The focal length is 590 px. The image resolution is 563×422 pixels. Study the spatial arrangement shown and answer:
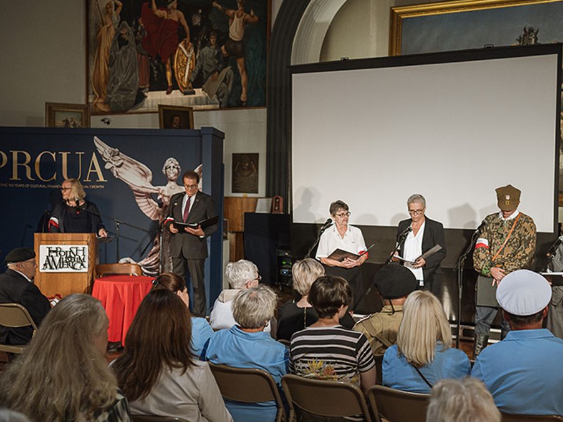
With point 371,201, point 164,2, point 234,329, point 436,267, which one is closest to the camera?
point 234,329

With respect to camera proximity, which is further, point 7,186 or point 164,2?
point 164,2

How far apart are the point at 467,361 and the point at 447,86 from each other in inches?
193

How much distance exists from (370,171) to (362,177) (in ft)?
0.39

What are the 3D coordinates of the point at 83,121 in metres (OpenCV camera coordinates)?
(-3.80, -1.71, 11.47)

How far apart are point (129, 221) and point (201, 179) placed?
1153mm

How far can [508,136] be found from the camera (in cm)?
652

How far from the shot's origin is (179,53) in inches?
451

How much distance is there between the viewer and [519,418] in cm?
218

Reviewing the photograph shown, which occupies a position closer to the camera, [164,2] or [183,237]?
[183,237]

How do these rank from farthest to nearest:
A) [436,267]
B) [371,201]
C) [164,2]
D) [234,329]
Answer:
[164,2]
[371,201]
[436,267]
[234,329]

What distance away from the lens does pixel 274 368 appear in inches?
118

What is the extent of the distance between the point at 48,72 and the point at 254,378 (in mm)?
10988

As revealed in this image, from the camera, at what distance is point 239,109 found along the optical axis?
434 inches

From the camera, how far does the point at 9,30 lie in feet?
38.8

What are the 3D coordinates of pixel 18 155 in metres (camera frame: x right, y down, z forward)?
(-3.51, -0.74, 8.02)

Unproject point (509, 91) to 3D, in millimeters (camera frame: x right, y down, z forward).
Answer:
(2576, -1352, 6517)

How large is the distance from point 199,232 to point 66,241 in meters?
1.52

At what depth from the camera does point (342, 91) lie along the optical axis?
24.7ft

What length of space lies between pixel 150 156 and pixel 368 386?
5781 millimetres

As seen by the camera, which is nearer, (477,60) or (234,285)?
(234,285)

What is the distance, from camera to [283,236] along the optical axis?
31.4 ft

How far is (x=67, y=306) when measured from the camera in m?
2.01
